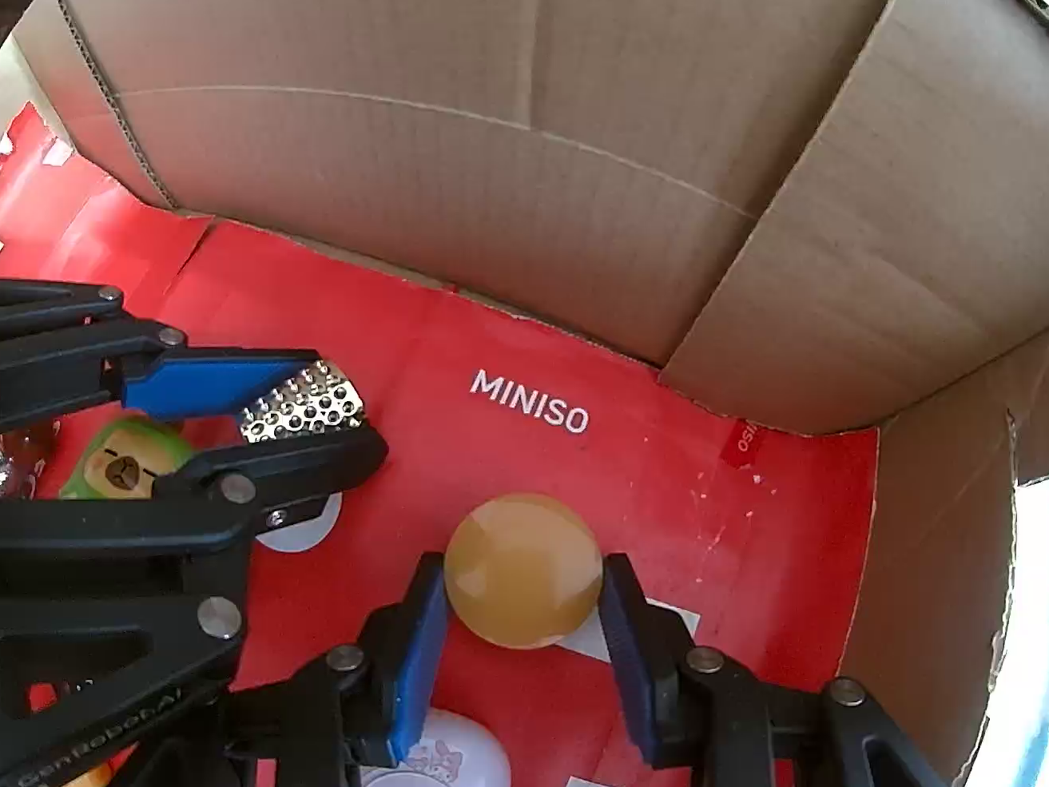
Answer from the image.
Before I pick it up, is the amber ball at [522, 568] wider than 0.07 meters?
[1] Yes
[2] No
2

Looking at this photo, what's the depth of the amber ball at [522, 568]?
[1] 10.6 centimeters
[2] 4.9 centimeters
1

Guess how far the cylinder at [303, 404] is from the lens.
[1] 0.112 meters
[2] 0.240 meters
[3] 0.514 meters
1

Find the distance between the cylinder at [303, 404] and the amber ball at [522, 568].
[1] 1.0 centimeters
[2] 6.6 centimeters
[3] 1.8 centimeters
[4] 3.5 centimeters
2

